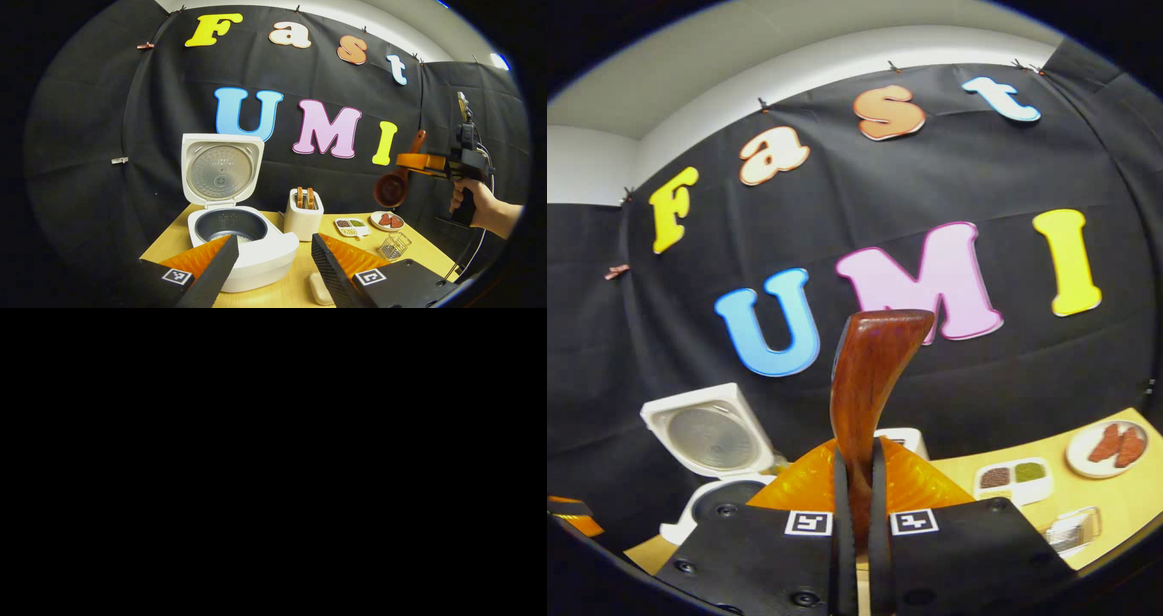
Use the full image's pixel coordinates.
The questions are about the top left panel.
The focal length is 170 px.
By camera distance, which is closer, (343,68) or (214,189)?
(214,189)

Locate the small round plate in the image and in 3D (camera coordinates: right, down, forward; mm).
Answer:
[387, 221], at (601, 394, 689)

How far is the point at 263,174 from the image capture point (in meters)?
0.81

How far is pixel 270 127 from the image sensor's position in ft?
2.57

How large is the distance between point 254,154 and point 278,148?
0.32 meters

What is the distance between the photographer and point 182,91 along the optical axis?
701 millimetres

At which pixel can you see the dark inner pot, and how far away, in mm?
(230,225), 506 mm

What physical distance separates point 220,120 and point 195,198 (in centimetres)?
44.1

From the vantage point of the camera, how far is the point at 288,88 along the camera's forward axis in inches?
30.18

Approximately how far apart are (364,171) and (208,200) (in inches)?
32.64

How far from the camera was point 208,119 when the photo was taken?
2.433ft

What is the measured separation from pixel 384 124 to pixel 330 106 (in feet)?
1.27

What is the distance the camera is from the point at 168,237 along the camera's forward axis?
0.46 m

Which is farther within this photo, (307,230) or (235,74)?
(235,74)

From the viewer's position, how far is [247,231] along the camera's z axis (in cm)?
49.7

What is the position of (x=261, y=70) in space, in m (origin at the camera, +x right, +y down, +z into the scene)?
(-0.057, -0.460, 0.736)

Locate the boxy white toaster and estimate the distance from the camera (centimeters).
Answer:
(304, 215), 54.5 centimeters

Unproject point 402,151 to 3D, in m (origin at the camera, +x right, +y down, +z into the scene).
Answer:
(0.846, -0.025, 0.901)

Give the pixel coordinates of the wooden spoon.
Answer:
[399, 177]

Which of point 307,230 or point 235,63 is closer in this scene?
point 307,230

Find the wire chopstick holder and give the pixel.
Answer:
(393,245)

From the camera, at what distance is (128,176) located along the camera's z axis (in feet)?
2.23

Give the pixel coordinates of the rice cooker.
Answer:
[244, 247]
